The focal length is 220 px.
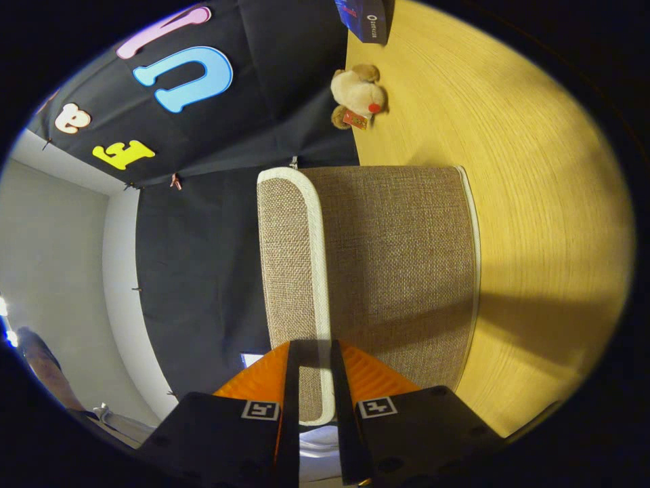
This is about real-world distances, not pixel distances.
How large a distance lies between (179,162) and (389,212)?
4.885ft

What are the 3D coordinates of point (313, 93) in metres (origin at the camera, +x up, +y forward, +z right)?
(0.692, 0.698, -0.035)

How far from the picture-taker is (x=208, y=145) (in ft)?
3.261

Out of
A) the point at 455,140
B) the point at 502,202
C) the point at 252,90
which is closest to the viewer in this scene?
the point at 502,202

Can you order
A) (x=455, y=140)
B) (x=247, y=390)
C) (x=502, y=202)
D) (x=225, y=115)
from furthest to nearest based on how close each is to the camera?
(x=225, y=115) → (x=455, y=140) → (x=502, y=202) → (x=247, y=390)

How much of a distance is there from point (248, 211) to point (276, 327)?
1097 mm

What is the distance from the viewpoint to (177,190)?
4.158 feet

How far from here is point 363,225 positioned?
0.152m

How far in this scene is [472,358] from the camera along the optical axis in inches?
6.88

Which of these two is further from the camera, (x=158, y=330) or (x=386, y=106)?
(x=158, y=330)

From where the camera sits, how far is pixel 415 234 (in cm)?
16.0

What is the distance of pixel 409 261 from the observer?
158 mm

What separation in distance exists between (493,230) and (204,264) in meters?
1.286

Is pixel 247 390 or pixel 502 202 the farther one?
pixel 502 202

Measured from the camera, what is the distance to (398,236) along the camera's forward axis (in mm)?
157

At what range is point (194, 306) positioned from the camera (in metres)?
1.088

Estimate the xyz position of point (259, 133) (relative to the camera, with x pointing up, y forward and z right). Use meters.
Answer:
(0.642, 0.955, -0.318)

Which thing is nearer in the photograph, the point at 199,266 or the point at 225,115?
the point at 225,115

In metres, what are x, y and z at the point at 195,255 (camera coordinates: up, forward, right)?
(-0.069, 1.150, -0.759)

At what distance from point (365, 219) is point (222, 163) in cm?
137.0

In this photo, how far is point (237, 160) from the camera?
1.181 meters

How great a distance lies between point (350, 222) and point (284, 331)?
9.7cm

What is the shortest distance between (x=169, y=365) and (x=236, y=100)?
72.21 inches
